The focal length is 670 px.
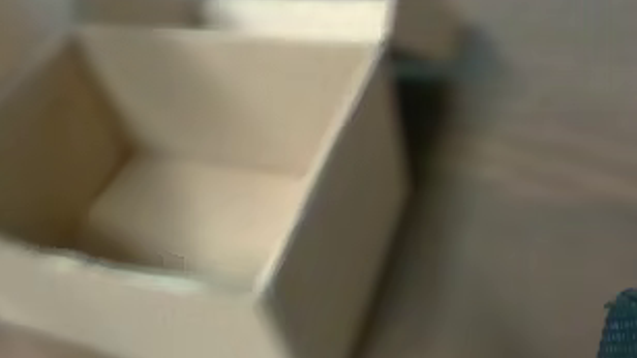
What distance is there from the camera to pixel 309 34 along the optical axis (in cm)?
46.1

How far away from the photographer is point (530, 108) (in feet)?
1.288

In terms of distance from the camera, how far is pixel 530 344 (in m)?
0.301

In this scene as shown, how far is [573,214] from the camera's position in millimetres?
339

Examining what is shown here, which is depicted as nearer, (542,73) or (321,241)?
(321,241)

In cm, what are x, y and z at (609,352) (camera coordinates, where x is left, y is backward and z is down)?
(-4.0, -9.9, 2.4)

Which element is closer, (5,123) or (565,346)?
(565,346)

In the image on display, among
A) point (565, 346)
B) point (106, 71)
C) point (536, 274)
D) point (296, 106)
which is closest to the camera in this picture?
point (565, 346)

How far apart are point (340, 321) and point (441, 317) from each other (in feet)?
0.165

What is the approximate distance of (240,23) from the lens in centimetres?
48.1

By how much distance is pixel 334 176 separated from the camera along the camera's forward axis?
27.0cm

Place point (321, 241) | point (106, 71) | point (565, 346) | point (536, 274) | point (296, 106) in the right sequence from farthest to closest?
point (106, 71)
point (296, 106)
point (536, 274)
point (565, 346)
point (321, 241)

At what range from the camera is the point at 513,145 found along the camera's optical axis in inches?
14.85

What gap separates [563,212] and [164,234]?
21.3cm

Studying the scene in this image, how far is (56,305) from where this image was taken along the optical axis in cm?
30.4

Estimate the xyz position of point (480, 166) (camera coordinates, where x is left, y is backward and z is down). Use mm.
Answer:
(-87, -372, -8)

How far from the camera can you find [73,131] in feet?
1.271

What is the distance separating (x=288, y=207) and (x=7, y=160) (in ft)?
0.501

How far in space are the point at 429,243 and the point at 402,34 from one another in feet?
0.367

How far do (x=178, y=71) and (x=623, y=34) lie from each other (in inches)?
10.76

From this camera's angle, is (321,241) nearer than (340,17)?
Yes

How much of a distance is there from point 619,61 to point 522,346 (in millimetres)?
198

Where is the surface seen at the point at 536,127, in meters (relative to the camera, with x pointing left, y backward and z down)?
(-0.121, -0.382, -0.030)
